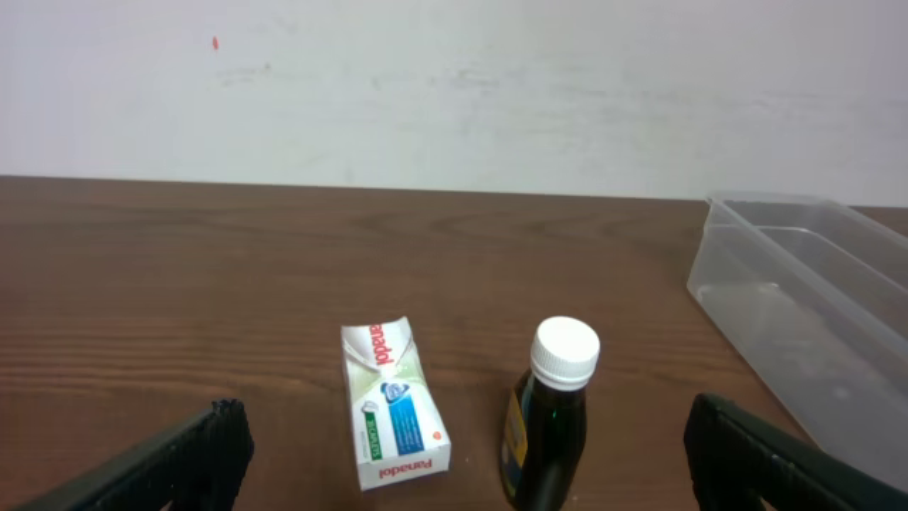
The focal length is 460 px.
1. Sideways bump of the bottle @ (544, 440) with the gripper: trailing edge is right or left, camera view?
(A) right
(B) left
B
2. To centre the container @ (799, 281), which direction would be counterproductive to pan, left or right?
(A) right
(B) left
B
